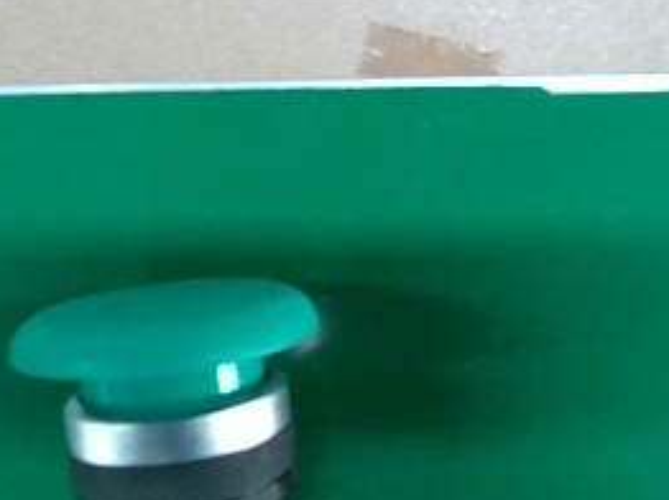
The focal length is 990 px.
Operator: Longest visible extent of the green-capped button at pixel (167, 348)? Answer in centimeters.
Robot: roughly 3.8 cm
